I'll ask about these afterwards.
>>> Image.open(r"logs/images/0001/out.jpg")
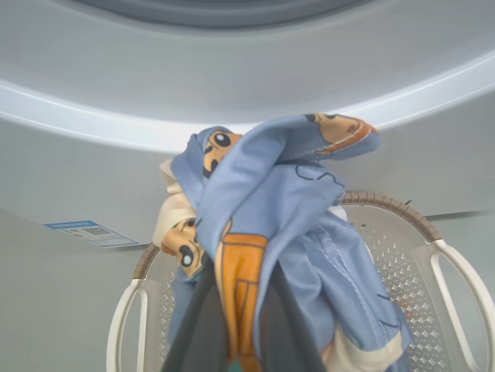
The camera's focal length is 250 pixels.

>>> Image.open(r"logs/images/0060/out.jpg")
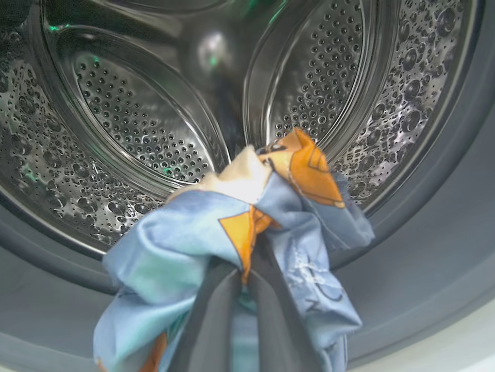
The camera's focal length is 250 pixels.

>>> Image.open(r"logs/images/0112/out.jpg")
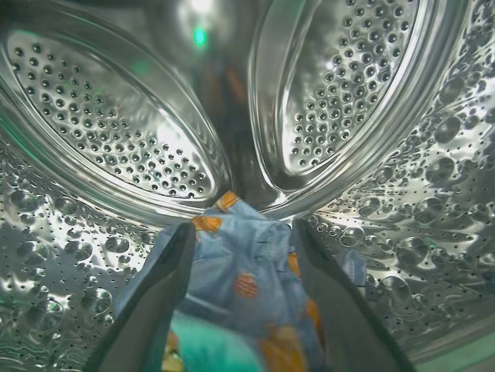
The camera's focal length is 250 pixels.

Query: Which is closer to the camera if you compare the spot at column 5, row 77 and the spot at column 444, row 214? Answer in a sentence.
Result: The spot at column 444, row 214 is in front.
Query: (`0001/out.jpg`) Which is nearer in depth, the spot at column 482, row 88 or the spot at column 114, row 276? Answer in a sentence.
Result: The spot at column 482, row 88 is in front.
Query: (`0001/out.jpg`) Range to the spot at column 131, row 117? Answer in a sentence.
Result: I'd estimate 184 mm.
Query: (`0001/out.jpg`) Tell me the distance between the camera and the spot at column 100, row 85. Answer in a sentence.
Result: The camera is 163 mm from the spot at column 100, row 85.
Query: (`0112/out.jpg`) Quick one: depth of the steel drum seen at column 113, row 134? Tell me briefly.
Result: Estimated at 308 mm.
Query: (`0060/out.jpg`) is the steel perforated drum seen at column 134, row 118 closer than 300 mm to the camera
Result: nope
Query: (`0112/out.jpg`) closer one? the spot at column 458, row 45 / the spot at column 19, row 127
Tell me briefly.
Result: The spot at column 458, row 45.
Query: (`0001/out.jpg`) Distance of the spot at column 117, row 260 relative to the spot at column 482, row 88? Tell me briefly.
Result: About 432 mm apart.
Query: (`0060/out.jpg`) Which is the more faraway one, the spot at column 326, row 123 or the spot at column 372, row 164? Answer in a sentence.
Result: The farther one is the spot at column 326, row 123.
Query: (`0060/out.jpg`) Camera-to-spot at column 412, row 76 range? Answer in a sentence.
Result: The depth is 305 mm.
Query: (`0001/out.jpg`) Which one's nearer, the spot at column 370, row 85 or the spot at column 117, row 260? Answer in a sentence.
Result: The spot at column 370, row 85 is nearer the lens.
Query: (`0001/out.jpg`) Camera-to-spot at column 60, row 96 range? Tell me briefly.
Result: Around 165 mm.
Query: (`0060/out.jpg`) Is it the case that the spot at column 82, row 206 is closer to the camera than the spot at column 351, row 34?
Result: yep
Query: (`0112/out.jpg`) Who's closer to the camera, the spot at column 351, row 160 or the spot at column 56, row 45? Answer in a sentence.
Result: The spot at column 56, row 45 is closest.
